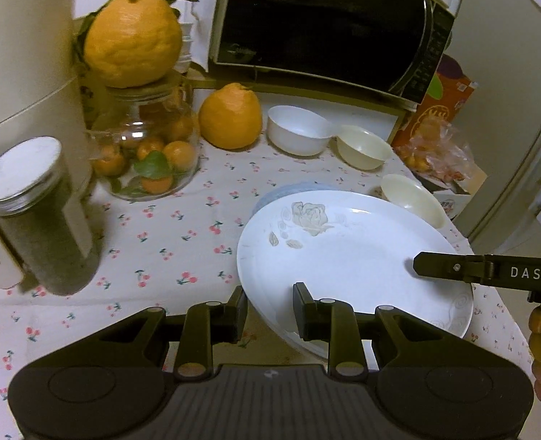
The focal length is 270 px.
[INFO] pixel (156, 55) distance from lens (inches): 6.9
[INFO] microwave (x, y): (326, 38)
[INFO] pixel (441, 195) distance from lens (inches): 24.7
